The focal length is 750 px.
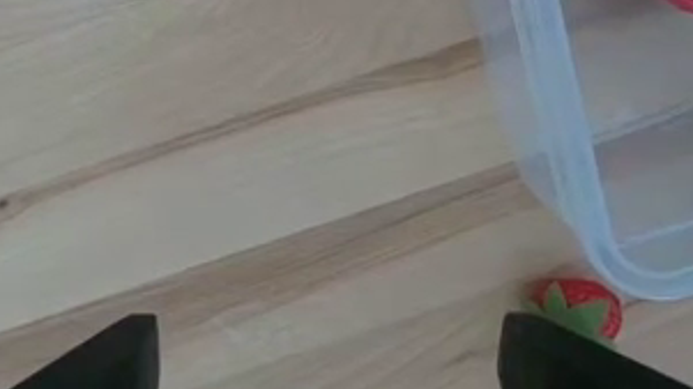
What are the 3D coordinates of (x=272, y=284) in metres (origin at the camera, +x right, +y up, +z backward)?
(-0.028, -0.034, -0.277)

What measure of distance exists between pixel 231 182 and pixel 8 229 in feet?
0.27

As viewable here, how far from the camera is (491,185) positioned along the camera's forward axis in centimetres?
28.5

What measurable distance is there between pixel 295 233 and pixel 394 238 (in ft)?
0.12

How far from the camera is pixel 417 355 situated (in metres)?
0.29

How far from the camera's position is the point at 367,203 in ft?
0.91

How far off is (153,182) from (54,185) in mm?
35

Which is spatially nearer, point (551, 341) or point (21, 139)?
point (551, 341)

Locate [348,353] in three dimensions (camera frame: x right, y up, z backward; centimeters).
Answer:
(0.0, -6.2, -28.9)

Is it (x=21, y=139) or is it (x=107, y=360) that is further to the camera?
(x=21, y=139)

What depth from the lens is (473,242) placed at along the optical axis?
0.29 meters

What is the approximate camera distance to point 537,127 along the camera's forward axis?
0.28 metres

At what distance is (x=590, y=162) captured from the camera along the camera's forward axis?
0.954ft

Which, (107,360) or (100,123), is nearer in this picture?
(107,360)

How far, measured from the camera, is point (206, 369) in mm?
279

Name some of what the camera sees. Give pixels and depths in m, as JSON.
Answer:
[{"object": "tupperware", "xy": [574, 196], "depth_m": 0.292}]

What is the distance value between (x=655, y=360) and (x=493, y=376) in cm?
6.8

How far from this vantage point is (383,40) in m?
0.27
